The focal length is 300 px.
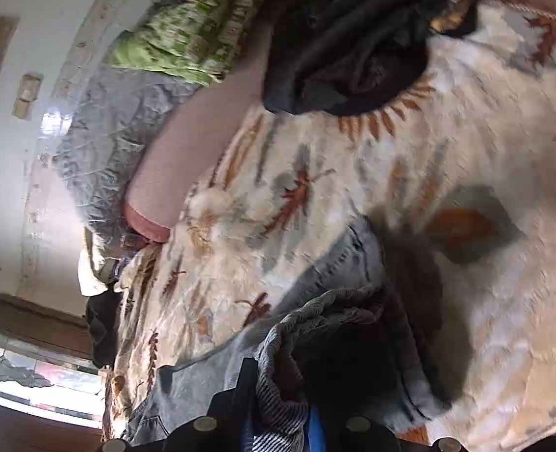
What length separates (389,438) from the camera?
0.206ft

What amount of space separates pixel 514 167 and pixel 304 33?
0.393 metres

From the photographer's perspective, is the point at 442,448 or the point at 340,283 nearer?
the point at 442,448

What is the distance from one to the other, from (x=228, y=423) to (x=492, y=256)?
0.169 meters

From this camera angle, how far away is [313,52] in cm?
36.5

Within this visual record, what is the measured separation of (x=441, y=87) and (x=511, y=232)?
170mm

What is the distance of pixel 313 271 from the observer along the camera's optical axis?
247 millimetres

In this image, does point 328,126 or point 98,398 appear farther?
point 98,398

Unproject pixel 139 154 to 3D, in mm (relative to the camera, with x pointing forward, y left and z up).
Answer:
(748, 371, 208)

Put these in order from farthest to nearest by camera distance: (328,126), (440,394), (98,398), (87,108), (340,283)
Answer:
(98,398), (87,108), (328,126), (340,283), (440,394)

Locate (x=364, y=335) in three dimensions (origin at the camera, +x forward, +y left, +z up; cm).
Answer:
(16.5, -5.2, -6.3)

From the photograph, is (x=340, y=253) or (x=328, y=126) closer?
(x=340, y=253)

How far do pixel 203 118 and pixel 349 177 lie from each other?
0.526 m

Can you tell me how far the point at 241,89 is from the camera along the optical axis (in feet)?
2.155

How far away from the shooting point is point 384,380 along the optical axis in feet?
0.483

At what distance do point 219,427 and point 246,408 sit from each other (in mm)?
12

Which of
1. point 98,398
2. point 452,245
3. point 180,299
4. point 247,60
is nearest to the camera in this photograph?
point 452,245

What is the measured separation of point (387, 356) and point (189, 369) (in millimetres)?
302

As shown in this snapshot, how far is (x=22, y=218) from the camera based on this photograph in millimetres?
1014

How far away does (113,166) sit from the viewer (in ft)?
2.407

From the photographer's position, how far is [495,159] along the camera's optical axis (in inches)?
6.54

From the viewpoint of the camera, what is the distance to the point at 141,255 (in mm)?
897

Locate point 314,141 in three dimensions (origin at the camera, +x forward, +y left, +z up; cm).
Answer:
(37.4, -4.6, 10.9)
